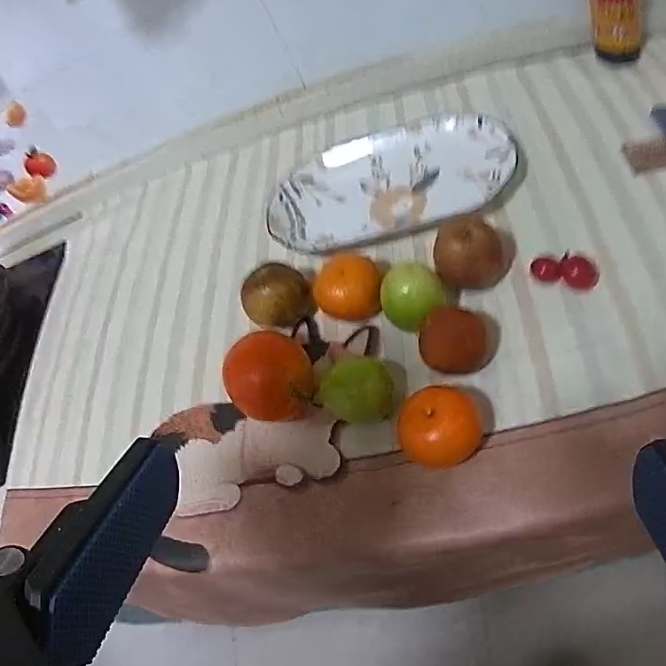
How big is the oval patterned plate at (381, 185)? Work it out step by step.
True span ≈ 28.0 cm
Edge pixels: (267, 217), (517, 148)
Apparent span = √((517 − 267)² + (217 − 148)²) = 259 px
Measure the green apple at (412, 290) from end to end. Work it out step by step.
True span ≈ 5.4 cm
Edge pixels: (387, 318), (432, 270)
Apparent span = √((432 − 387)² + (318 − 270)²) = 66 px
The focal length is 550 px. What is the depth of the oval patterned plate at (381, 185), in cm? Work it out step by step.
Distance from the camera = focal length × true span ÷ apparent span = 550 × 28.0 ÷ 259 = 59.5 cm
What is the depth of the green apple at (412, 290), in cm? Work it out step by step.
Distance from the camera = focal length × true span ÷ apparent span = 550 × 5.4 ÷ 66 = 45.0 cm
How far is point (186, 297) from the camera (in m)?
0.594
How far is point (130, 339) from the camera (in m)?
0.584
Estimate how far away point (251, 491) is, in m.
0.436
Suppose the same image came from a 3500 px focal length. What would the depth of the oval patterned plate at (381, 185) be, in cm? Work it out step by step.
Distance from the camera = focal length × true span ÷ apparent span = 3500 × 28.0 ÷ 259 = 378.4 cm
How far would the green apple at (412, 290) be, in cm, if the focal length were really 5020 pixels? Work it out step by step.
Distance from the camera = focal length × true span ÷ apparent span = 5020 × 5.4 ÷ 66 = 410.7 cm
